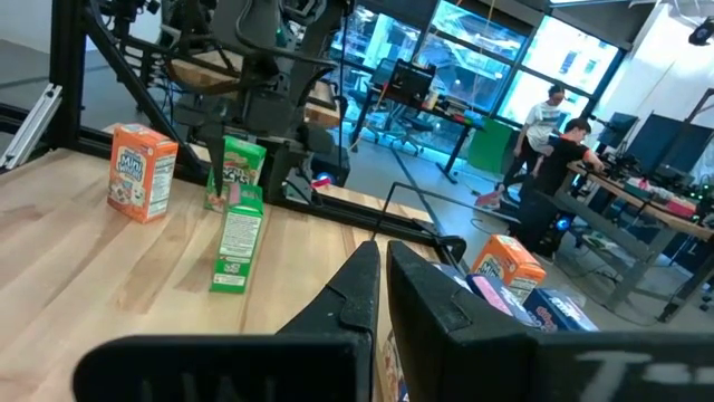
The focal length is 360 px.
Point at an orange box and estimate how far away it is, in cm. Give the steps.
Location: (145, 150)
Opposite edges: (135, 219), (147, 128)
Apparent size = sqrt((147 - 135)^2 + (219 - 128)^2) = 92 px
Actual size: about 13.1 cm
Distance from the camera = focal length * actual size / apparent size = 360 * 13.1 / 92 = 51.3 cm
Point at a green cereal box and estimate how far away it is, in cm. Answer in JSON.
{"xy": [243, 154], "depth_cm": 57.7}
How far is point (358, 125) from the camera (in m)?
4.172
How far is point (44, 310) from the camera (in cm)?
34.9
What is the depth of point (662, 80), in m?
3.855
